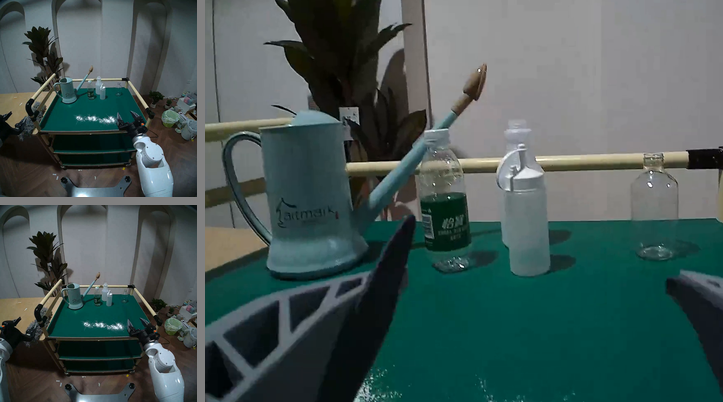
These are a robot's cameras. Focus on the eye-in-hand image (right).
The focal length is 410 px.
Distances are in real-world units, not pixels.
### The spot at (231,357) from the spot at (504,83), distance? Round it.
About 173 centimeters.

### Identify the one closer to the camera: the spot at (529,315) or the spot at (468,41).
The spot at (529,315).

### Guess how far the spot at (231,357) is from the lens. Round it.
About 7 centimeters.

